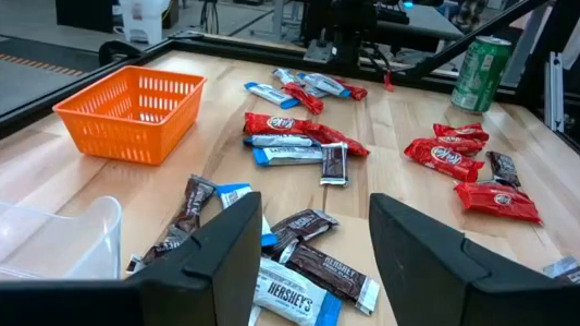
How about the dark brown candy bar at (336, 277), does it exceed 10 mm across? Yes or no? Yes
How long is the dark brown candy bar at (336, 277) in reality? 70 mm
